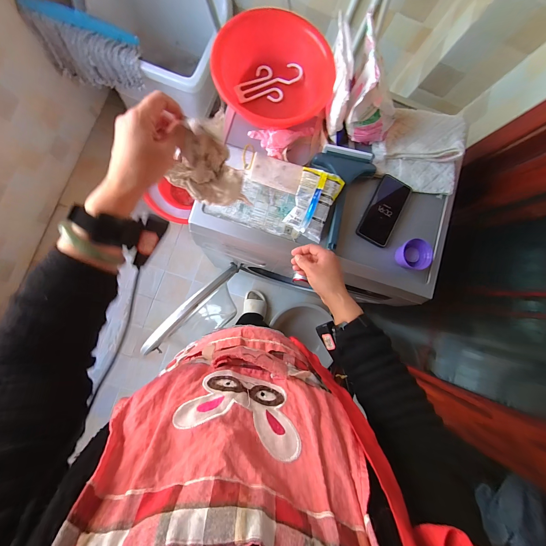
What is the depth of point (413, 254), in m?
0.573
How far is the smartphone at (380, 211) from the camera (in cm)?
61.6
